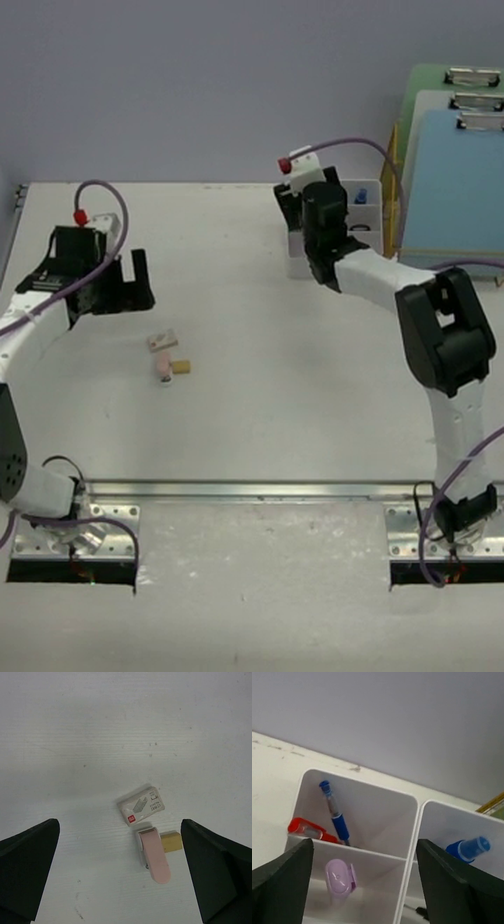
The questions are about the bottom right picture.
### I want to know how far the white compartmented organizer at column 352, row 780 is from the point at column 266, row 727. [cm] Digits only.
20.6

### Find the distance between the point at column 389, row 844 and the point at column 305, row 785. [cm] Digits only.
9.6

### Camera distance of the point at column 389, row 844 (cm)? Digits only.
23.2

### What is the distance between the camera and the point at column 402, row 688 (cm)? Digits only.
27.2

